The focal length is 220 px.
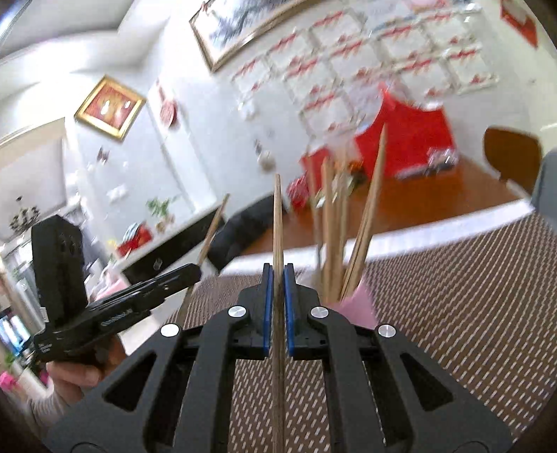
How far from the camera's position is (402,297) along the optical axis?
25.4 centimetres

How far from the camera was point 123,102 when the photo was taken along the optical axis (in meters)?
1.223

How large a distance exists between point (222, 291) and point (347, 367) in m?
0.508

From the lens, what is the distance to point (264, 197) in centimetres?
105.4

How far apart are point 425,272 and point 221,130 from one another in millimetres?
1357

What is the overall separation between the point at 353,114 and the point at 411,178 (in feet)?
1.494

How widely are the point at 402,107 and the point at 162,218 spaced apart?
4.896ft

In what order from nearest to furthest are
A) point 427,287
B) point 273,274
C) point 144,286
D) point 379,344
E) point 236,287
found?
point 379,344 → point 273,274 → point 144,286 → point 427,287 → point 236,287

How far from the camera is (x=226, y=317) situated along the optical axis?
0.079 m

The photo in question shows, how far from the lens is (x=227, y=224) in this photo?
88.5cm

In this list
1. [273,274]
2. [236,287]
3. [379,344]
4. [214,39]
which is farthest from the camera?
[214,39]

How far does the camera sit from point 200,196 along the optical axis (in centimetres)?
161.0

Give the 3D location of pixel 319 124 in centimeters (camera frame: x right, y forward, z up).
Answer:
(20.7, 99.1, 50.6)

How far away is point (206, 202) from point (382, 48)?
1.538 metres

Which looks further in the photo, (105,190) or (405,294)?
(105,190)

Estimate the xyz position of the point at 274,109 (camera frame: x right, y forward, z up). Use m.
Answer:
(-0.021, 1.058, 0.632)

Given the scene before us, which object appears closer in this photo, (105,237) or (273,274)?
(273,274)

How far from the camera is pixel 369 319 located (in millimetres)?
190

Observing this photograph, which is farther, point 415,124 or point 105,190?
point 105,190

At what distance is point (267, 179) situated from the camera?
1.288 metres

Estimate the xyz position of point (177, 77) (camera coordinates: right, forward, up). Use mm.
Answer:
(-767, 1216, 1105)

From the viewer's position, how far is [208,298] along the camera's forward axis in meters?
0.513

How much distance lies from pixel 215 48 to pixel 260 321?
1512mm
